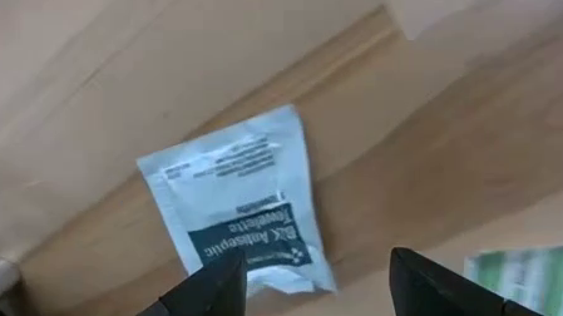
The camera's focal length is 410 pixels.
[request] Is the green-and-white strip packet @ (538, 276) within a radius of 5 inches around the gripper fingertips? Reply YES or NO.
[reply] YES
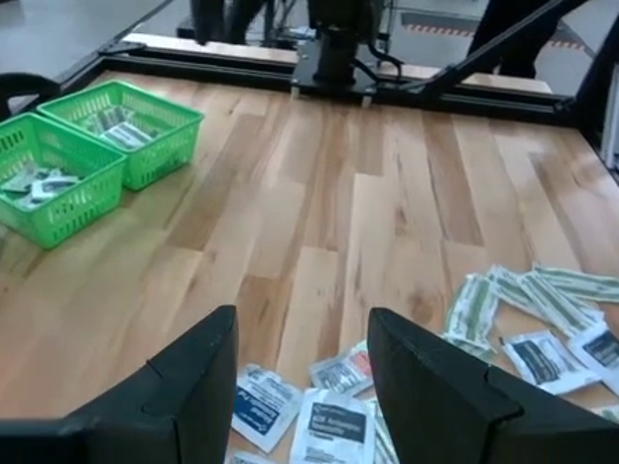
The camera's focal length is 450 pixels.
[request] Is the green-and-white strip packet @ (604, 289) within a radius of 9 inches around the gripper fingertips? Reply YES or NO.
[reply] NO
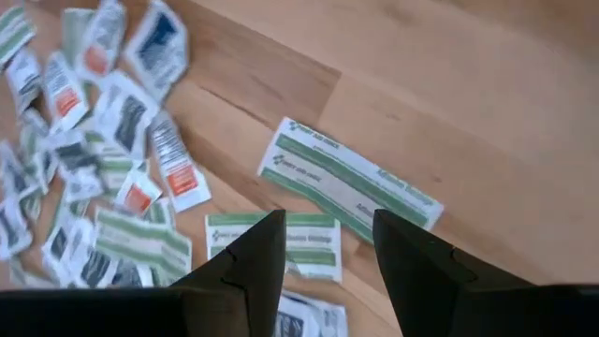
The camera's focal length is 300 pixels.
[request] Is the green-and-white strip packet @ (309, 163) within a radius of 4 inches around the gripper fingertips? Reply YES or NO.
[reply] YES
